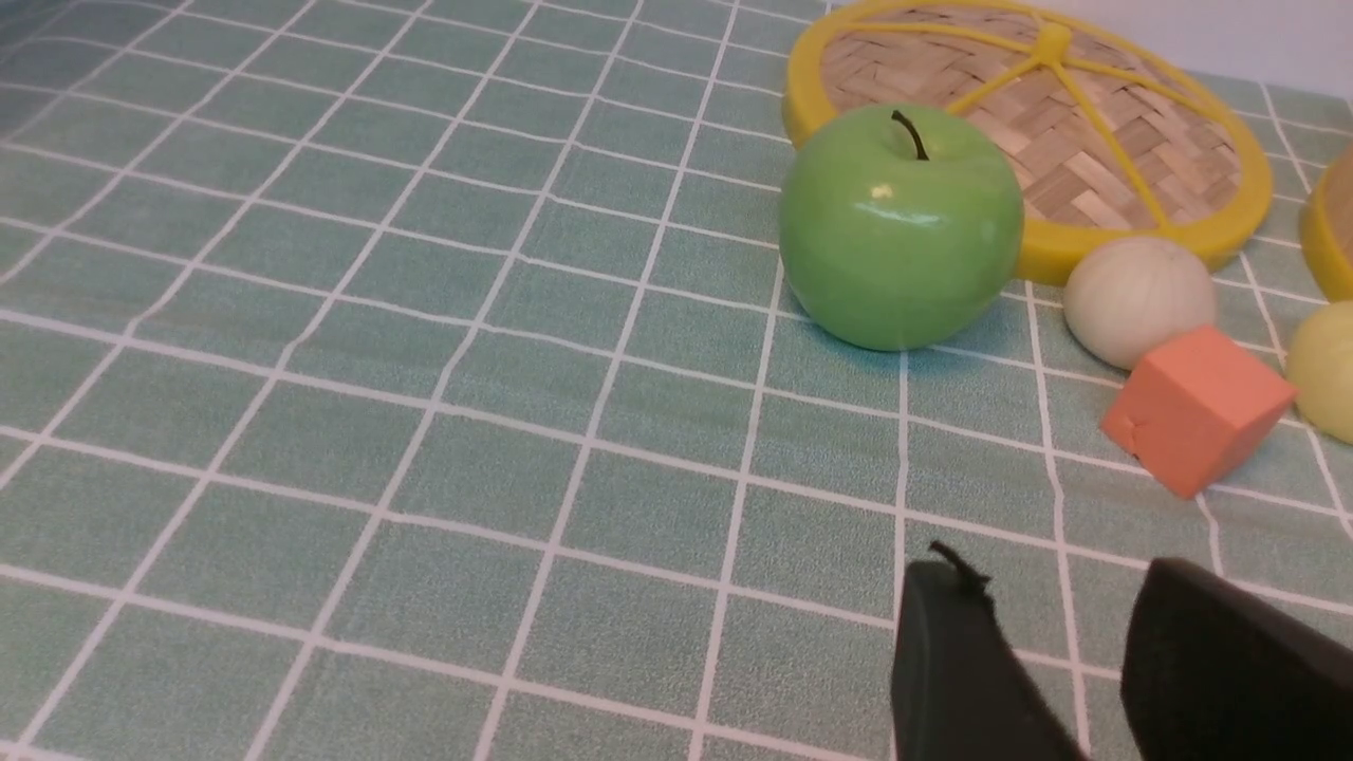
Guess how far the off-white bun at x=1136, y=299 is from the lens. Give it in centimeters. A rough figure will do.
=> Around 32cm.
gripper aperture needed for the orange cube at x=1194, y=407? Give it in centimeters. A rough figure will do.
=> roughly 4cm
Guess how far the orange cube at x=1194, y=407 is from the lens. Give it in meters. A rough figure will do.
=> About 0.29m from the camera.
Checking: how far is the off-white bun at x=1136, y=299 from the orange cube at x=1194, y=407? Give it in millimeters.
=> My estimate is 51mm.
